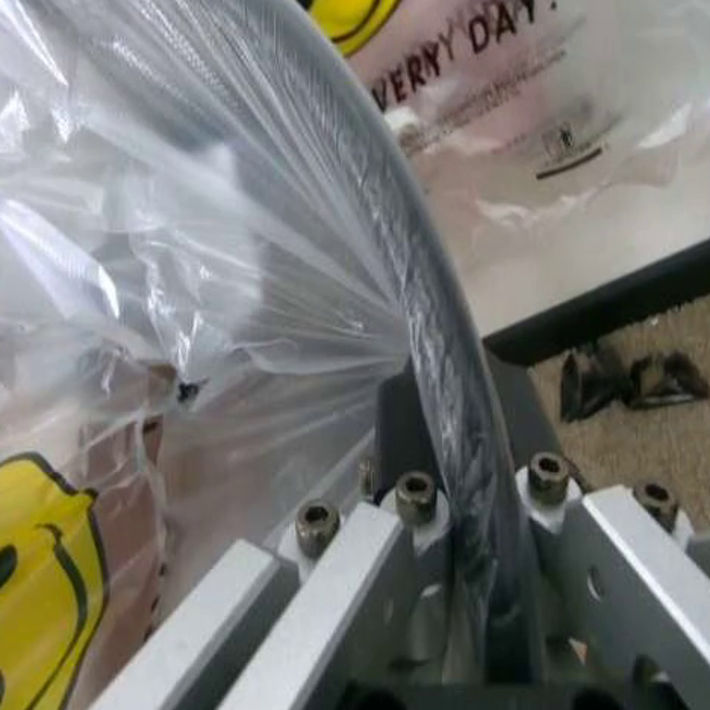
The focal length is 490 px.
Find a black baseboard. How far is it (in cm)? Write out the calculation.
Location: (697, 267)
Edges: (680, 252), (699, 296)
Size in pixels = sqrt((699 - 680)^2 + (296 - 252)^2) = 48 px
True size ≈ 4.2 cm
Distance from the camera = focal length * true size / size in pixels = 490 * 4.2 / 48 = 42.9 cm
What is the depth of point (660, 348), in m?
0.454
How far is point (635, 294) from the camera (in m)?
0.454
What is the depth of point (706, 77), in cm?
24.0
